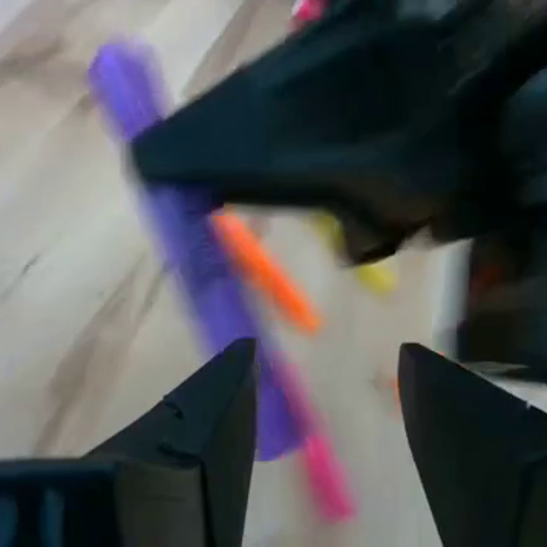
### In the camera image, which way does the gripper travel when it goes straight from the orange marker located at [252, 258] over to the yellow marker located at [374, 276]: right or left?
right

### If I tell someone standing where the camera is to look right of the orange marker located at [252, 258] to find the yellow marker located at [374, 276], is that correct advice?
yes

